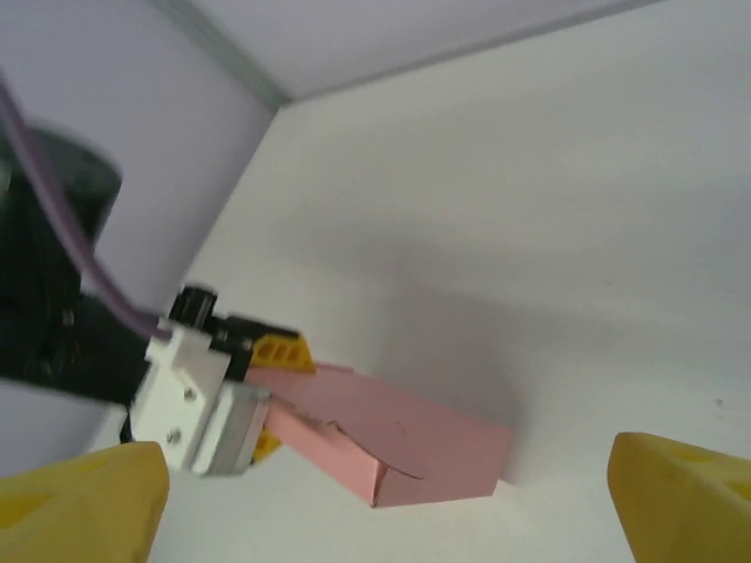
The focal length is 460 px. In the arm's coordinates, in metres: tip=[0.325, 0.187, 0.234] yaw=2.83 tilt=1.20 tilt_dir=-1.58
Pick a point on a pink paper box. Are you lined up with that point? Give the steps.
Pink paper box: at (319, 411)
Going straight down, the gripper lands at: (639, 554)
Error right in the image ≈ -0.093 m
Error up in the image ≈ 0.053 m
Image right, in the arm's axes = (cos(yaw), sin(yaw)) = (cos(2.83), sin(2.83)) = (-0.952, 0.307)
Image up, in the arm's axes = (-sin(yaw), cos(yaw)) = (-0.307, -0.952)
Move = error right * image right + error up * image up = -0.093 * (-0.952, 0.307) + 0.053 * (-0.307, -0.952) = (0.072, -0.079) m
New position = tip + move = (0.325, 0.187) + (0.072, -0.079) = (0.397, 0.108) m
Length of the move = sqrt(0.072^2 + (-0.079)^2) = 0.107 m
Lined up (within 0.02 m)? 0.107 >= 0.02, so no
